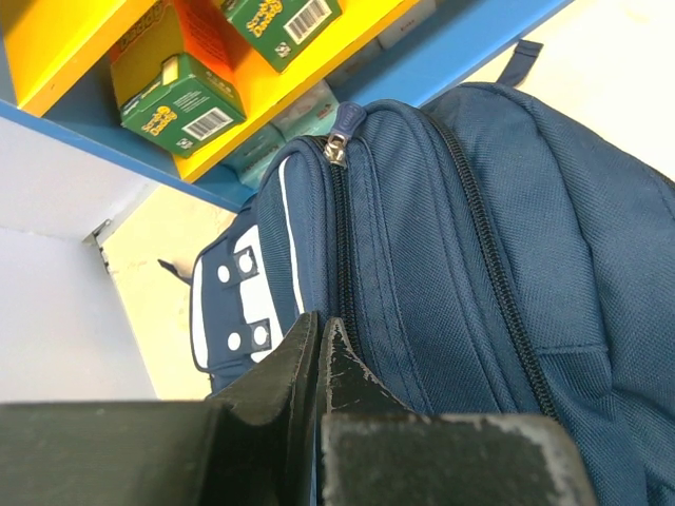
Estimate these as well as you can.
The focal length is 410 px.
i need the depth for the surface at 142,19
Roughly is fine. 32 centimeters.
How far away does the surface at 434,62 sit from the point where this was shot? Roughly is fine. 43 centimeters.
What distance is the surface at 524,293 from the camera at? Roughly is fine. 14 centimeters.
Which is closer to the camera if you compare the surface at 190,147 and the surface at 49,88? The surface at 49,88.
Is the camera more than 87 centimeters away from the surface at 314,105? Answer yes or no. No.
how far away is the surface at 494,271 from the camera in this shot
Roughly is fine. 14 centimeters.
how far the surface at 190,147 from the surface at 49,88
Roughly is fine. 12 centimeters.
